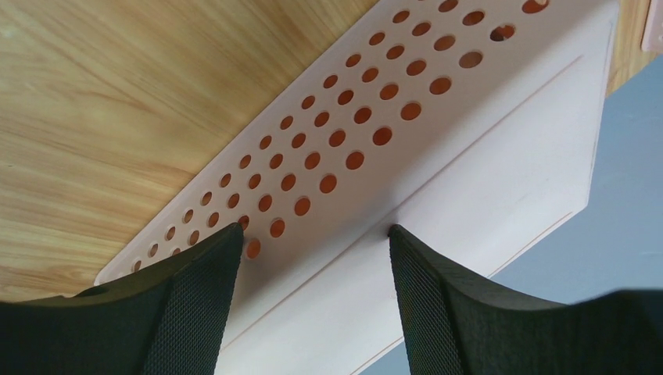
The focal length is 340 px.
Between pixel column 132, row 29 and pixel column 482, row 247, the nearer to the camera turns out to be pixel column 132, row 29.
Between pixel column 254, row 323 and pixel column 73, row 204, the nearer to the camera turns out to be pixel column 254, row 323.
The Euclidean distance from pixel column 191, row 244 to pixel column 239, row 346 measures 5.4 centimeters.
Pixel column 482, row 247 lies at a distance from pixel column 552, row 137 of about 7.5 centimeters.
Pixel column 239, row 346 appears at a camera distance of 14.5 centimeters.
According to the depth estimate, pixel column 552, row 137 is 15.2 centimeters from the camera.
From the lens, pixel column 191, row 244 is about 16.6 centimeters away.
